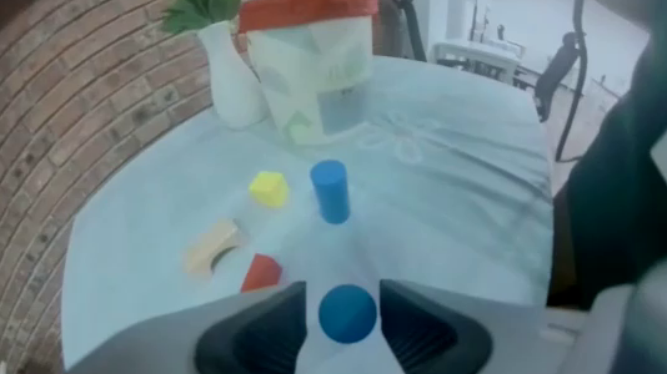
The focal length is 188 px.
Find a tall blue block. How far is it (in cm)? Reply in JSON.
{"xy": [331, 188], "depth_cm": 16.2}
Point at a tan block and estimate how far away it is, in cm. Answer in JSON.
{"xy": [214, 245], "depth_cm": 16.0}
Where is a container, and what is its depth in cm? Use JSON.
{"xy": [315, 61], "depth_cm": 20.1}
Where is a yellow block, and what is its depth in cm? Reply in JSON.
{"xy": [268, 188], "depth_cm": 20.0}
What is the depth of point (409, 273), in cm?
15.5
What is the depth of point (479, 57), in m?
0.99
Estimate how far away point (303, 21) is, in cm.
16.2
